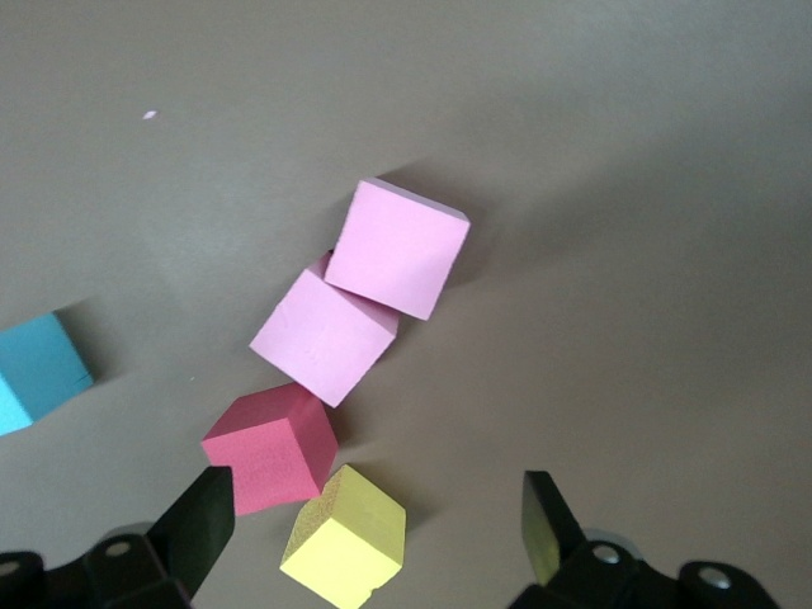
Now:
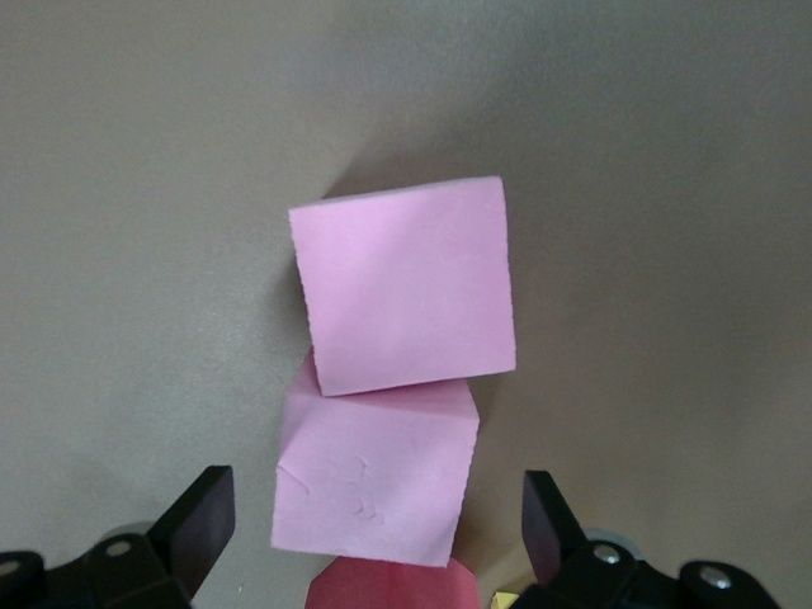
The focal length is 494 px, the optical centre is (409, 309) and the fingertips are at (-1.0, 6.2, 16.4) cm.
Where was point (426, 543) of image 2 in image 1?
[330, 390]
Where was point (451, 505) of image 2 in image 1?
[355, 374]
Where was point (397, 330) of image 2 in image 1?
[381, 268]
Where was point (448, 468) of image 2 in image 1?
[365, 354]
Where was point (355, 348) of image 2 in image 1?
[354, 265]
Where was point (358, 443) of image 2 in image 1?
[327, 316]
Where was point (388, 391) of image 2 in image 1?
[358, 297]
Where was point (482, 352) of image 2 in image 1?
[415, 302]
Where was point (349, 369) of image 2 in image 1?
[345, 274]
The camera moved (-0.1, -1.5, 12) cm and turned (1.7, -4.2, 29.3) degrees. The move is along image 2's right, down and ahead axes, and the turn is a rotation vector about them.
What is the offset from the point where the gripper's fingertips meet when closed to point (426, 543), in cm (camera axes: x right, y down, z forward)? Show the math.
In image 1: (330, 390)
Lens distortion: small
Without the rotation = (330, 390) rotated by (-1.7, 4.2, -29.3) degrees = (418, 423)
Shift in y = 423 - 543 = -120 px
Pixels from centre = 423 - 309 = 114 px
Depth = (focal length * move down - pixels from centre * move ahead) / shift = (494 * (-1.5) - 114 * 12) / (-120) = (-741 - 1368) / (-120) = -2109 / (-120) = 17.6 cm
Right of the camera = (x - centre x) * depth / focal length = (426 - 409) * 17.6 / 494 = 0.6 cm
Down from the camera = (y - centre y) * depth / focal length = (543 - 309) * 17.6 / 494 = 8.3 cm
Offset = (right, down, depth) - fingertips = (0.6, 8.3, 17.6) - (-1.0, 6.2, 16.4) = (1.6, 2.1, 1.2) cm
Between the fingers? no
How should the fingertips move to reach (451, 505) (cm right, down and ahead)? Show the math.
In image 1: (355, 374)
Lens distortion: small
Without the rotation = (355, 374) rotated by (-1.7, 4.2, -29.3) degrees = (432, 397)
Shift in y = 397 - 505 = -108 px
Pixels from centre = 397 - 309 = 88 px
Depth = (focal length * move down - pixels from centre * move ahead) / shift = (494 * (-1.5) - 88 * 12) / (-108) = (-741 - 1056) / (-108) = -1797 / (-108) = 16.6 cm
Right of the camera = (x - centre x) * depth / focal length = (451 - 409) * 16.6 / 494 = 1.4 cm
Down from the camera = (y - centre y) * depth / focal length = (505 - 309) * 16.6 / 494 = 6.6 cm
Offset = (right, down, depth) - fingertips = (1.4, 6.6, 16.6) - (-1.0, 6.2, 16.4) = (2.4, 0.4, 0.2) cm
Between the fingers? maybe
